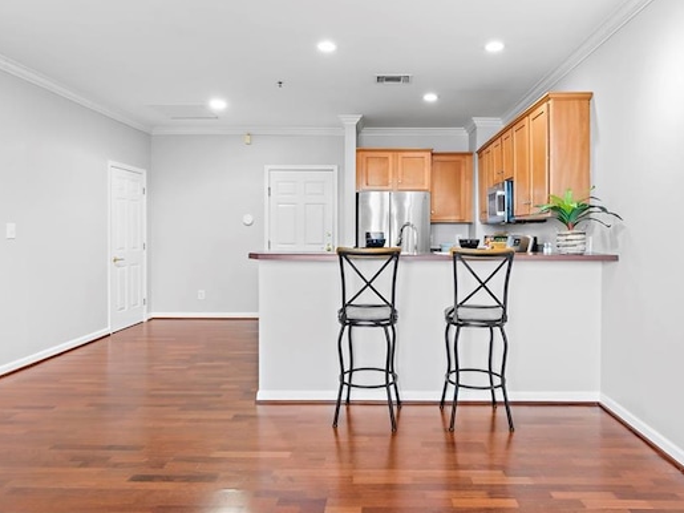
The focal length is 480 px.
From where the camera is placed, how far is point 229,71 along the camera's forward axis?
4.30 meters

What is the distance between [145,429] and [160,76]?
3199mm

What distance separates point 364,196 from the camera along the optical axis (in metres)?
6.04

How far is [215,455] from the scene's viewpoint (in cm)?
253

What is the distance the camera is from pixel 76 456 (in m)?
2.50

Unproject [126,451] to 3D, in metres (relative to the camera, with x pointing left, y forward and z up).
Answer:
(1.16, 2.57, -1.05)

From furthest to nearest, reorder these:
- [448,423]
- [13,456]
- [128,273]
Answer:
[128,273] > [448,423] > [13,456]

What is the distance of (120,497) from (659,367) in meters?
2.85

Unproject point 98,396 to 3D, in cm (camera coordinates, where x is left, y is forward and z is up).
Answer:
(177, 346, -102)

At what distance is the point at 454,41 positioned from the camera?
11.9 ft

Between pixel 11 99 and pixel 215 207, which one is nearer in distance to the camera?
pixel 11 99

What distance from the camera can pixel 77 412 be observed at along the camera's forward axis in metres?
3.14

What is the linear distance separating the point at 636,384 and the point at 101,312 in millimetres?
5223

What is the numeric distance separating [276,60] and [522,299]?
274 centimetres

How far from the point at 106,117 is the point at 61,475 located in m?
4.44

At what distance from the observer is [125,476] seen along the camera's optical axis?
7.52 ft

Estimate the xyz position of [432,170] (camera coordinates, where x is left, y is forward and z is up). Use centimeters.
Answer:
(-117, 623, 111)

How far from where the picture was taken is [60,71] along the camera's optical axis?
429 cm

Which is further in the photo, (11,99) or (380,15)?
(11,99)

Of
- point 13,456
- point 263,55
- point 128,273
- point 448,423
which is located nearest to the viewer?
point 13,456

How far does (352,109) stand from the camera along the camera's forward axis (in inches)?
218

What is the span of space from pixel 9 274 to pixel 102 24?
224cm

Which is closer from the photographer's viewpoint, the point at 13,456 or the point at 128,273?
the point at 13,456
